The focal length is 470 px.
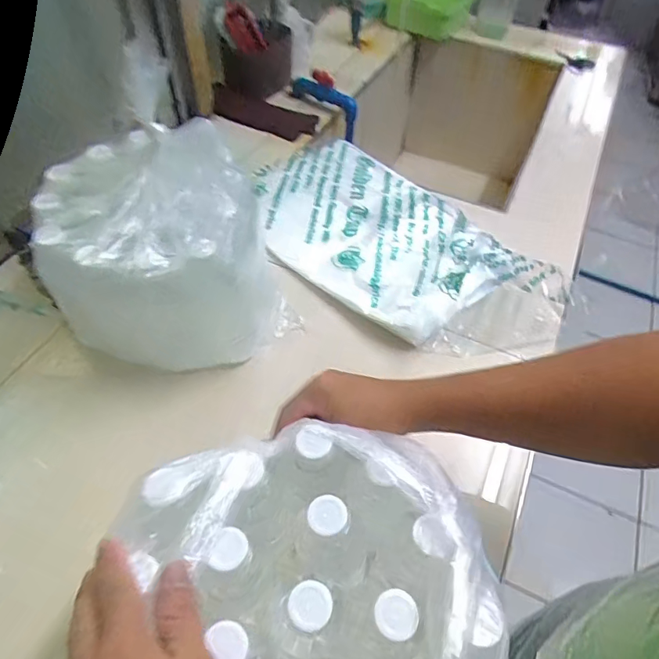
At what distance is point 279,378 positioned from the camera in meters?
0.625

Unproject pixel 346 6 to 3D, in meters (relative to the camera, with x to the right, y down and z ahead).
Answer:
(0.037, -0.709, 1.040)

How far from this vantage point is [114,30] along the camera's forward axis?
71.0 centimetres

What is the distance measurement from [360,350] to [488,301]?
0.198 metres

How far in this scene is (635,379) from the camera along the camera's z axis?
34.6 centimetres

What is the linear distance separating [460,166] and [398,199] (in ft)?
2.531

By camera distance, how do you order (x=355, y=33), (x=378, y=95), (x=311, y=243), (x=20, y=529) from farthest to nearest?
(x=378, y=95) → (x=355, y=33) → (x=311, y=243) → (x=20, y=529)

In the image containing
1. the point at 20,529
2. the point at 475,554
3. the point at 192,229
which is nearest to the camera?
the point at 475,554

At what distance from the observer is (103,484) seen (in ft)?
2.008

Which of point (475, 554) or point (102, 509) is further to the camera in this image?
point (102, 509)

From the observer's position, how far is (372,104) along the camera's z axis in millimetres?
1240

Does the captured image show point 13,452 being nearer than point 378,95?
Yes

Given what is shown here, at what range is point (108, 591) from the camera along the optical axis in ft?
0.906

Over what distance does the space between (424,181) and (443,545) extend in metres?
1.342

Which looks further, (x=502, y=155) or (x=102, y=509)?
(x=502, y=155)

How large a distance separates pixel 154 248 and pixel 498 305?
0.454 m

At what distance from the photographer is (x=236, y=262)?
49.9 centimetres

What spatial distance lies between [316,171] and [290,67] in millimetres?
340

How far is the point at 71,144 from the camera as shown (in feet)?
2.433

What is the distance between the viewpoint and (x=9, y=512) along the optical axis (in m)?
0.560

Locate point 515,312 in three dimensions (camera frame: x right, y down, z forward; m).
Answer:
(0.258, -0.023, 0.657)

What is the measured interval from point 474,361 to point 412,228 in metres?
0.225

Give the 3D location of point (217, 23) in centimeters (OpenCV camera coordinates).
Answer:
(-19.7, -54.2, 83.8)
